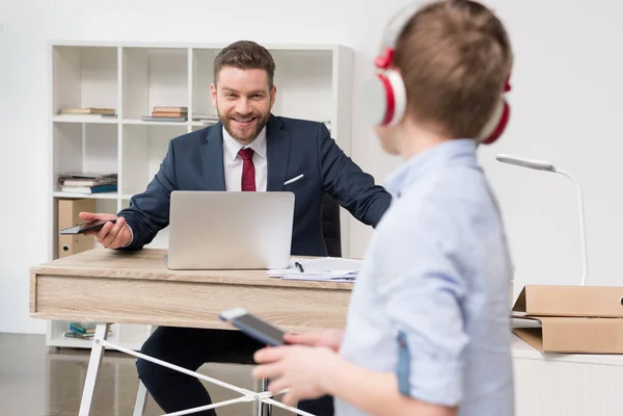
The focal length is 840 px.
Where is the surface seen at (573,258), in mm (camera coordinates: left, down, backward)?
(-1374, 264, -4391)

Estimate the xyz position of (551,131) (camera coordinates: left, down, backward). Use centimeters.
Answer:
(-125, -40, -435)

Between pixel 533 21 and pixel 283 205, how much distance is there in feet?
8.68

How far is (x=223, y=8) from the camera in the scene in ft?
15.2

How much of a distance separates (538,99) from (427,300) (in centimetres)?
365

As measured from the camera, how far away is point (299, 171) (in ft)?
9.26

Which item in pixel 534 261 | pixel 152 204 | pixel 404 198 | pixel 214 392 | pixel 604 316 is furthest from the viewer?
pixel 534 261

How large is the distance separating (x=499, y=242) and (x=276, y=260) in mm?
1259

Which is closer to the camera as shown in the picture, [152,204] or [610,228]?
[152,204]

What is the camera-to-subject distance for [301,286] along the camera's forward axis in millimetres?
2111

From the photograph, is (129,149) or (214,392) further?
(129,149)

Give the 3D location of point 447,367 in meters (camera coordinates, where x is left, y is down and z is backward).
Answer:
(-0.15, 0.18, -0.93)

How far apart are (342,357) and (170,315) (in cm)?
119

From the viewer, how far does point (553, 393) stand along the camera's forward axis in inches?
80.0

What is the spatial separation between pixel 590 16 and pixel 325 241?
7.08ft

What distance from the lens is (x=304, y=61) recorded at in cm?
457

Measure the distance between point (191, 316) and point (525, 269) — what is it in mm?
2692

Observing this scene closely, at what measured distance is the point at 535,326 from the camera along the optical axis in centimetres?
230

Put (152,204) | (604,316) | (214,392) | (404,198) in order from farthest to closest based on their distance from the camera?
(214,392) → (152,204) → (604,316) → (404,198)

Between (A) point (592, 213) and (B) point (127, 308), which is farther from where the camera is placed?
(A) point (592, 213)

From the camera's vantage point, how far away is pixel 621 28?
4285 millimetres

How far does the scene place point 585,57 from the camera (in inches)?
170

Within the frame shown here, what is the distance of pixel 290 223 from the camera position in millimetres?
2213
